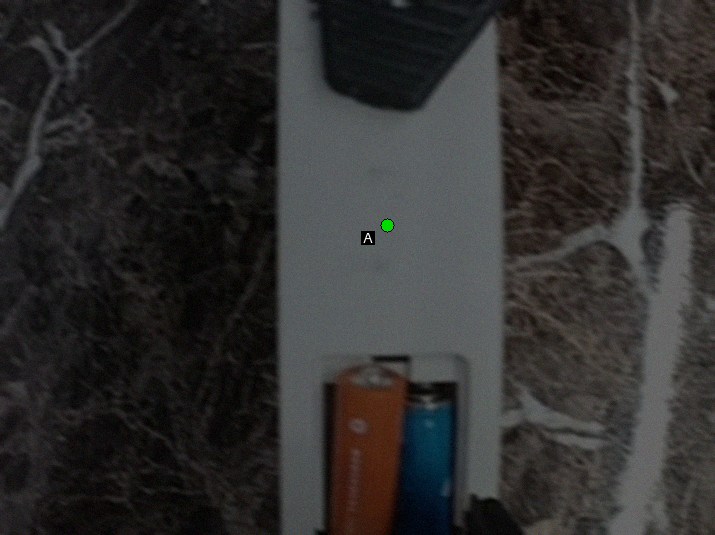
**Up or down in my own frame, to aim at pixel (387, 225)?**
up

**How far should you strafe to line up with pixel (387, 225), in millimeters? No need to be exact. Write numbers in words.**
right six millimetres

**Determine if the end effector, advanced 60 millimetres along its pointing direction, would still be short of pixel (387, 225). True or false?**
false

